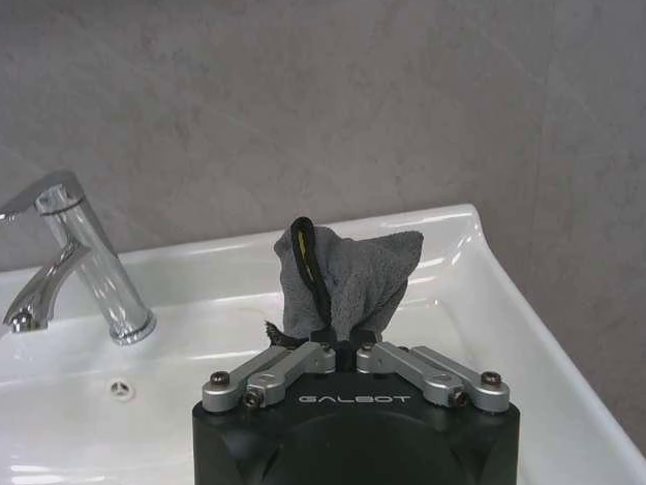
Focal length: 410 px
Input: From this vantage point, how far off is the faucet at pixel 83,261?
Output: The faucet at pixel 83,261 sits about 14.8 in away.
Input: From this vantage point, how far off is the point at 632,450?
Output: The point at 632,450 sits about 8.9 in away.
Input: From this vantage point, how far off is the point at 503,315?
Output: The point at 503,315 sits about 13.7 in away.
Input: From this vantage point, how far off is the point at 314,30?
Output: The point at 314,30 sits about 14.7 in away.
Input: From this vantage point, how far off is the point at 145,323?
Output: The point at 145,323 sits about 17.4 in away.
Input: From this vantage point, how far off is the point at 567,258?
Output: The point at 567,258 sits about 20.0 in away.
